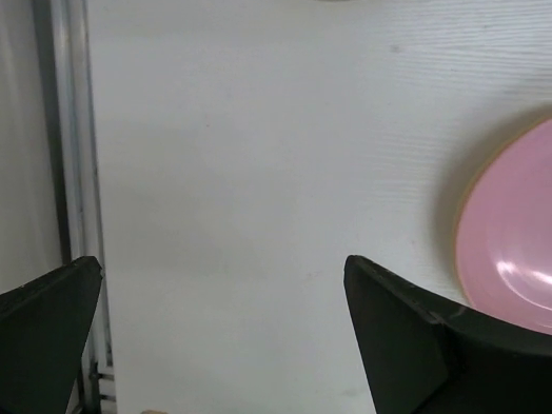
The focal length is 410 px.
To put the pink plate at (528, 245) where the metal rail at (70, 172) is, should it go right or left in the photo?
left
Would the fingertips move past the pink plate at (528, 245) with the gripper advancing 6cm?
no
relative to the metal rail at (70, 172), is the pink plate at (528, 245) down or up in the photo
down
